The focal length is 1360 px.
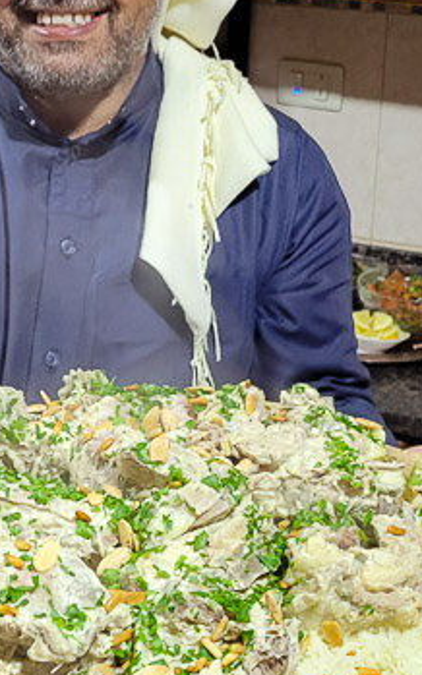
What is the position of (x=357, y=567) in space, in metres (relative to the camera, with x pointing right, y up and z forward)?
(0.12, -0.20, 1.16)

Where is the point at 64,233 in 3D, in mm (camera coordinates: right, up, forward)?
(-196, 140, 1826)

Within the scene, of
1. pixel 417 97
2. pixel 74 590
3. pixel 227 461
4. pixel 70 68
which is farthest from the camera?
pixel 417 97

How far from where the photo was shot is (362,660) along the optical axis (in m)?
1.15

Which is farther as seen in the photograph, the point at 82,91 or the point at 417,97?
the point at 417,97

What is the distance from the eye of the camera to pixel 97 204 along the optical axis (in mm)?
1839

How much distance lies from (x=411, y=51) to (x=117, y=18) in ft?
4.02

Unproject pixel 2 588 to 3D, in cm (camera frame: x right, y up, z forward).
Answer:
(-16, -20, 105)

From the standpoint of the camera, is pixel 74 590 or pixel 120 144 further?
pixel 120 144

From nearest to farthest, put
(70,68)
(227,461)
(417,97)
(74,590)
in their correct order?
1. (74,590)
2. (227,461)
3. (70,68)
4. (417,97)

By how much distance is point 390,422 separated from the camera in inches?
90.8

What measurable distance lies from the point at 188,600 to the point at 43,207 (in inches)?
34.0

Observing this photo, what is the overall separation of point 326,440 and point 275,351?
1.99 feet

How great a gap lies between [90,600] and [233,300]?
845 mm

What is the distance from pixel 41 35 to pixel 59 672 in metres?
0.94

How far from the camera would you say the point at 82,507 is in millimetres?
1177

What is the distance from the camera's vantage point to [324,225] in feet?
6.29

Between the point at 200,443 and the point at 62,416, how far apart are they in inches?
5.7

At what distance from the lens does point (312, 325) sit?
1867mm

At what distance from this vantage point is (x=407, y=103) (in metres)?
2.87

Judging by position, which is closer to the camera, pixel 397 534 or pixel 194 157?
pixel 397 534

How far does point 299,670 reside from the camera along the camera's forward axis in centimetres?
113

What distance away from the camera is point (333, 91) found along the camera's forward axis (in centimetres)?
292
